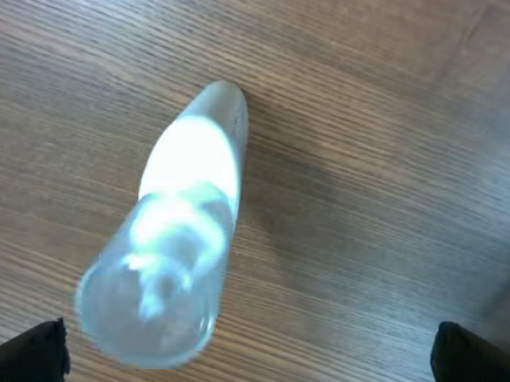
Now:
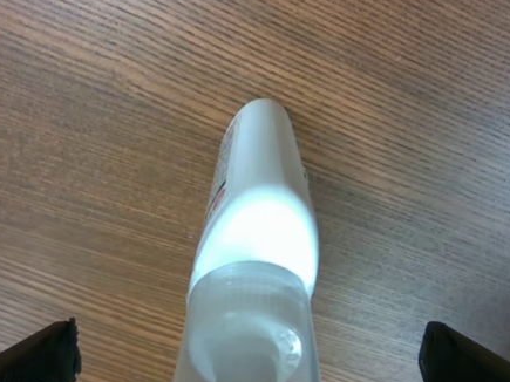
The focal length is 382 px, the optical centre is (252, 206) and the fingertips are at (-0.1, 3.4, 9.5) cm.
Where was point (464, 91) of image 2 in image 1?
[395, 69]
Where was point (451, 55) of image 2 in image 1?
[379, 38]
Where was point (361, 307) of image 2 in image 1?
[330, 279]
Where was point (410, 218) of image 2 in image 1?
[363, 188]
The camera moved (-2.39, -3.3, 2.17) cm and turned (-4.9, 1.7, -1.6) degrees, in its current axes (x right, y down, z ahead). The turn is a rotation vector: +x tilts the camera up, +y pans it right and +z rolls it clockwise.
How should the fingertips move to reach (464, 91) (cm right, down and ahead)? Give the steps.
Same point in image 1: (395, 69)
Lens distortion: small
Corrected for the turn = (395, 69) rotated by (4.9, -1.7, 1.6) degrees = (391, 37)
Shift in x = 391 - 464 = -73 px
Pixels from centre = 391 - 252 = 139 px
Depth = (focal length × move right - pixels from centre × move ahead) / shift = (382 × (-2.39) - 139 × 2.17) / (-73) = (-912.98 - 301.63) / (-73) = -1214.61 / (-73) = 16.6 cm
Right of the camera = (x - centre x) × depth / focal length = (464 - 252) × 16.6 / 382 = 9.2 cm
Down from the camera = (y - centre y) × depth / focal length = (91 - 206) × 16.6 / 382 = -5.0 cm
Offset = (right, down, depth) - fingertips = (9.2, -5.0, 16.6) - (-0.1, 3.4, 9.5) = (9.3, -8.4, 7.1) cm
If I closed now, would that point be between the fingertips? no
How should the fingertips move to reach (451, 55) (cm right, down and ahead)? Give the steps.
Same point in image 1: (379, 38)
Lens distortion: small
Corrected for the turn = (379, 38) rotated by (4.9, -1.7, 1.6) degrees = (377, 3)
Shift in x = 377 - 451 = -74 px
Pixels from centre = 377 - 252 = 125 px
Depth = (focal length × move right - pixels from centre × move ahead) / shift = (382 × (-2.39) - 125 × 2.17) / (-74) = (-912.98 - 271.25) / (-74) = -1184.23 / (-74) = 16.0 cm
Right of the camera = (x - centre x) × depth / focal length = (451 - 252) × 16.0 / 382 = 8.3 cm
Down from the camera = (y - centre y) × depth / focal length = (55 - 206) × 16.0 / 382 = -6.3 cm
Offset = (right, down, depth) - fingertips = (8.3, -6.3, 16.0) - (-0.1, 3.4, 9.5) = (8.4, -9.7, 6.5) cm
If I closed now, would that point be between the fingertips? no
